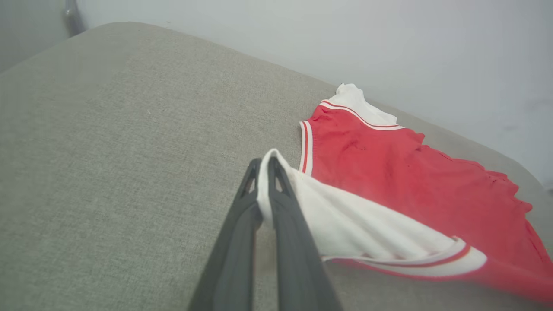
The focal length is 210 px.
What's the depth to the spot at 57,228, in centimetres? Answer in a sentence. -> The range from the camera to the spot at 57,228 is 15.4 centimetres.
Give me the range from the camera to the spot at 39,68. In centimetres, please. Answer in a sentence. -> The spot at 39,68 lies at roughly 25.5 centimetres from the camera.
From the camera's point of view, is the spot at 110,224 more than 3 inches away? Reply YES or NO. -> YES.
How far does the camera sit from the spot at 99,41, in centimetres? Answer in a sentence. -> The estimated depth of the spot at 99,41 from the camera is 32.4 centimetres.
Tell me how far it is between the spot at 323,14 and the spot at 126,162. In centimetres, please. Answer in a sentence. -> The 3D distance between the spot at 323,14 and the spot at 126,162 comes to 54.1 centimetres.
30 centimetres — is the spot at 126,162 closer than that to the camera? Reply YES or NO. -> YES.
